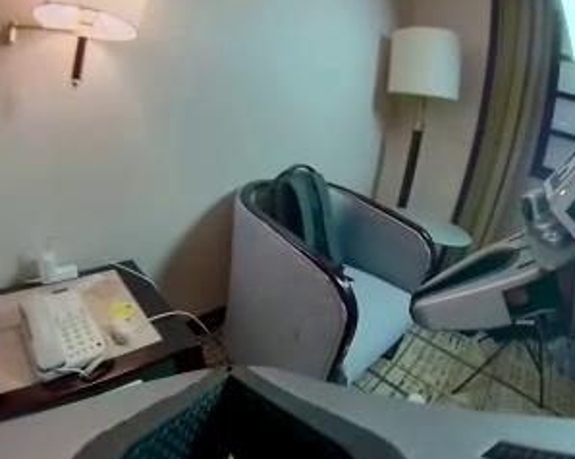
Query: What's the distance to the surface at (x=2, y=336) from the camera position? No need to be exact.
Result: 17 in
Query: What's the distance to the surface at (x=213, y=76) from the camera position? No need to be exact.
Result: 35 in
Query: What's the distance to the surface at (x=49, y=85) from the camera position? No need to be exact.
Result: 21 in
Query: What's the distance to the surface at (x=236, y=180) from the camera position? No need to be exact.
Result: 45 in
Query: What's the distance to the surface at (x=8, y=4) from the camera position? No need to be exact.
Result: 15 in
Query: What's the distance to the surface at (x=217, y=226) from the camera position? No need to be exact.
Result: 45 in
